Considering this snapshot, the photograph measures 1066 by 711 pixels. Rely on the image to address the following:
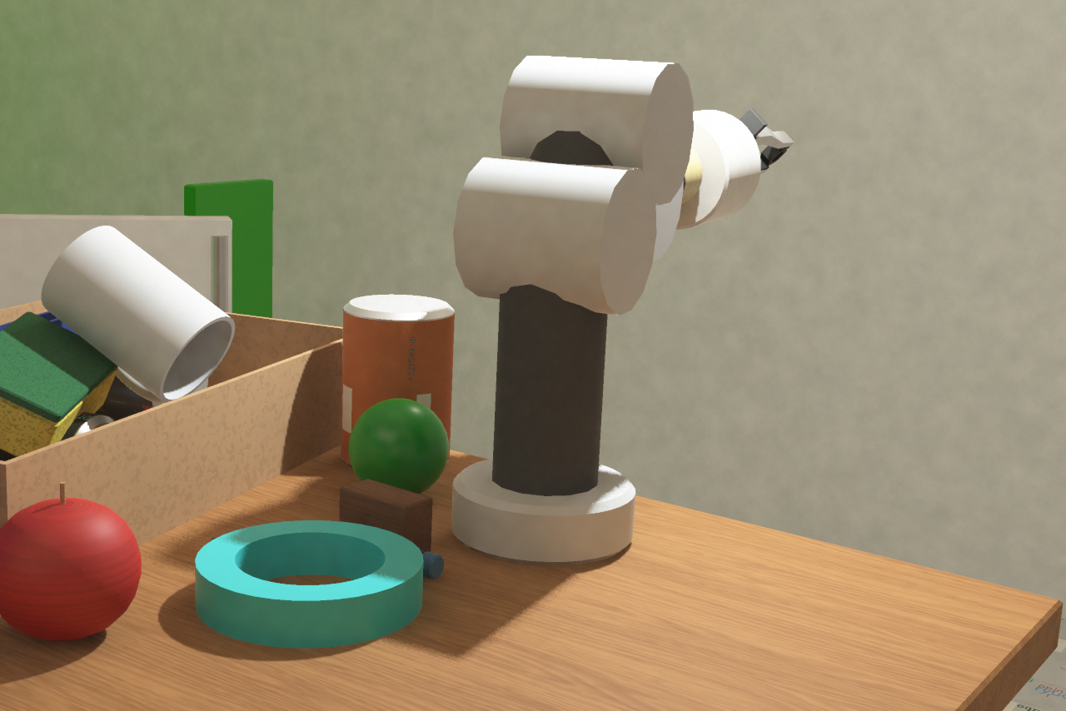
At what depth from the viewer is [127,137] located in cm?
414.5

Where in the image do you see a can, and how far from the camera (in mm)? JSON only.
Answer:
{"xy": [396, 356], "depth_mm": 937}

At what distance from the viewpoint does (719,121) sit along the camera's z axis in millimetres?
1015

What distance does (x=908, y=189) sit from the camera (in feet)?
10.19

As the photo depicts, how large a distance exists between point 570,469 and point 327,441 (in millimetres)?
248

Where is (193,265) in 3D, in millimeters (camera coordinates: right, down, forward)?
(-559, -149, 2388)

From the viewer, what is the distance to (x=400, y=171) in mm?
3719

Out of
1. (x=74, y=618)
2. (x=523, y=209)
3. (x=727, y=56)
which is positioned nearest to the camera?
(x=74, y=618)

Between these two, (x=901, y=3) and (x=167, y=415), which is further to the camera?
(x=901, y=3)

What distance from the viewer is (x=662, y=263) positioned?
3.41 m

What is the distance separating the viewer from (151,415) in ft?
2.65

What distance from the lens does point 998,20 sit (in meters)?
2.96

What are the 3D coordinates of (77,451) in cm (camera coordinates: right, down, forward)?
(-23.5, 5.0, 74.9)

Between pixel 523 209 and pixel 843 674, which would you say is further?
pixel 523 209

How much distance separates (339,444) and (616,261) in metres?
0.32

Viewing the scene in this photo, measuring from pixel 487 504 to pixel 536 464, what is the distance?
0.04 metres

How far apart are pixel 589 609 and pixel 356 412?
267mm

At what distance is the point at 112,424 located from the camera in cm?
77.7
